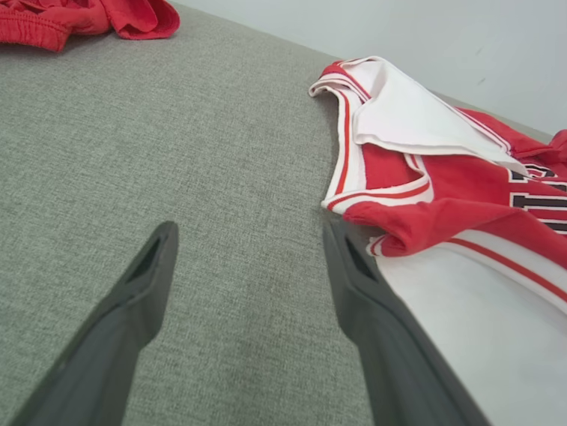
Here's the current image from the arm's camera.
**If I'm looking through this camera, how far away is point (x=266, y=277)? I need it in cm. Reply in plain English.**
Point (x=266, y=277) has a depth from the camera of 16.3 centimetres.

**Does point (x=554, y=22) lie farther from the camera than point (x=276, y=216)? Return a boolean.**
true

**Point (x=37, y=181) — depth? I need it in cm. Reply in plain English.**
The range from the camera to point (x=37, y=181) is 15.6 centimetres.

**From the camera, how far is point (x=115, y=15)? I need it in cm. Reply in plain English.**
As far as I can tell, point (x=115, y=15) is 25.4 centimetres from the camera.

